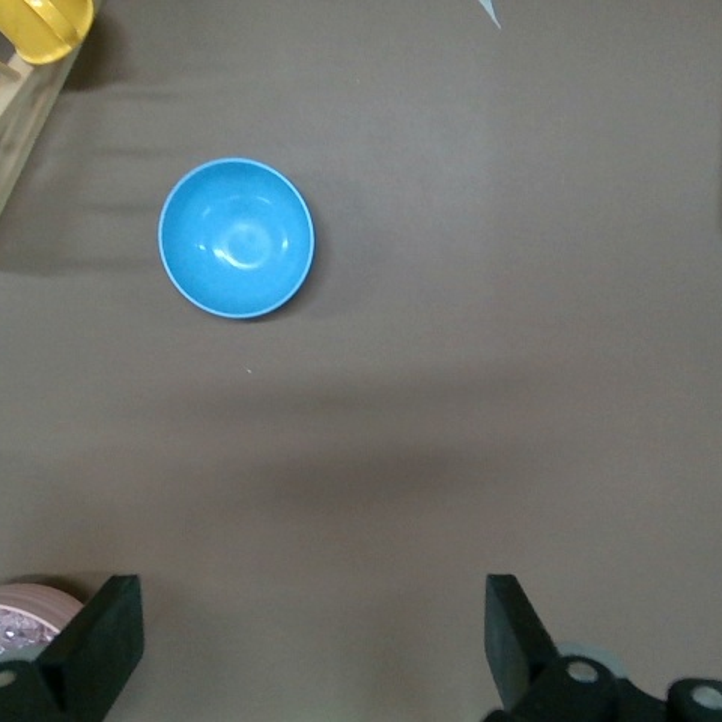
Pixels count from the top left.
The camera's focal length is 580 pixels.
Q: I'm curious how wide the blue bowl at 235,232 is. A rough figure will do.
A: approximately 13 cm
